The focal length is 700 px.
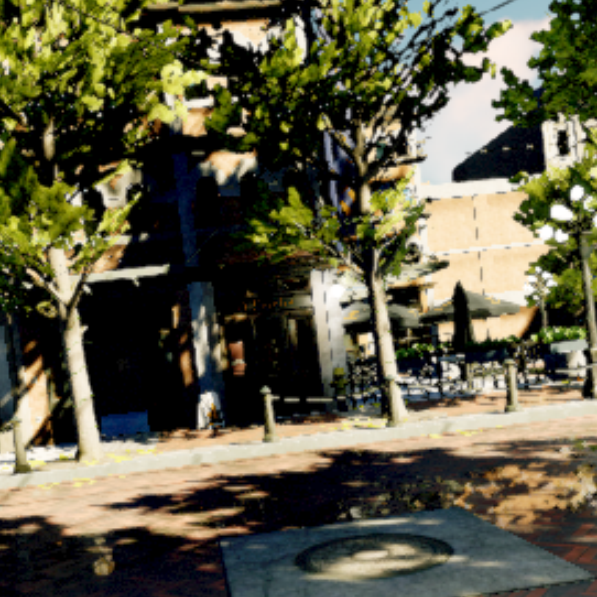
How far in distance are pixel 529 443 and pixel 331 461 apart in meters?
2.53

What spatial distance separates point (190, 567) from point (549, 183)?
88.8 ft

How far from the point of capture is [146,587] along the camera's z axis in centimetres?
456

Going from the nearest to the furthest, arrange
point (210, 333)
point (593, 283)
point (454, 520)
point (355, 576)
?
point (355, 576)
point (454, 520)
point (210, 333)
point (593, 283)

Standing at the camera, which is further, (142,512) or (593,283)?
(593,283)

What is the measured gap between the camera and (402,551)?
482cm

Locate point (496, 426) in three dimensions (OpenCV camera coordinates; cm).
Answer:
(306, 205, 1115)

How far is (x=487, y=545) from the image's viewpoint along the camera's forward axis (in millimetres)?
4791

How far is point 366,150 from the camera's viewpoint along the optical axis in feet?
42.7

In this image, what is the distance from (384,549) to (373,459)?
4275 millimetres

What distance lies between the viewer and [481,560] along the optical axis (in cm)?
447

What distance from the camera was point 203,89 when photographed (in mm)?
16228

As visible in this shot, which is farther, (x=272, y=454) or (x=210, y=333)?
(x=210, y=333)

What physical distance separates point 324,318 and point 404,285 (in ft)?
60.0

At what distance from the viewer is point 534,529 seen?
5139mm

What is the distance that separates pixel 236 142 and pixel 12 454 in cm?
754

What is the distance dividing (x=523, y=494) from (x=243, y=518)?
8.29 feet

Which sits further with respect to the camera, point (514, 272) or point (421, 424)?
point (514, 272)

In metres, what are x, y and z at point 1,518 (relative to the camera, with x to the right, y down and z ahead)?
(-3.40, 2.53, 7.55)

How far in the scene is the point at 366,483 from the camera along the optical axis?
753 cm

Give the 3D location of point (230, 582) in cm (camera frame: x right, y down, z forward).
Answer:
(-46, 189, 445)

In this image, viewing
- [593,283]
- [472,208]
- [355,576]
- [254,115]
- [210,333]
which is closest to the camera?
[355,576]

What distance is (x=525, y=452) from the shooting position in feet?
27.9
